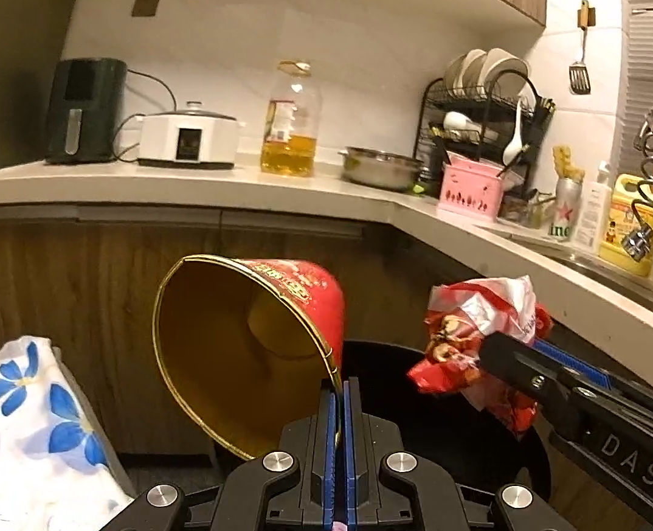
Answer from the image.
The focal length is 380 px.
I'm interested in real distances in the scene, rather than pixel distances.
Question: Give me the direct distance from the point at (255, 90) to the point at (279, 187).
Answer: distance from the point at (255, 90) to the point at (279, 187) is roughly 25.0 inches

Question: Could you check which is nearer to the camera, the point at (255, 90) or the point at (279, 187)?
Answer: Weighing the point at (255, 90) against the point at (279, 187) for camera distance, the nearer is the point at (279, 187).

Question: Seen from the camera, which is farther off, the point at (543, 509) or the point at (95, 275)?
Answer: In this photo, of the point at (543, 509) and the point at (95, 275), the more distant one is the point at (95, 275).

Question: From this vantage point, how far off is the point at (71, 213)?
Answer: By my estimate, the point at (71, 213) is 23.3 inches from the camera.

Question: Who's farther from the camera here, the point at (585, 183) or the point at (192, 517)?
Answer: Of the point at (585, 183) and the point at (192, 517), the camera is farther from the point at (585, 183).

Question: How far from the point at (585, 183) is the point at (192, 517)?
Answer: As the crow flies, the point at (192, 517) to the point at (585, 183) is 43.6 inches.

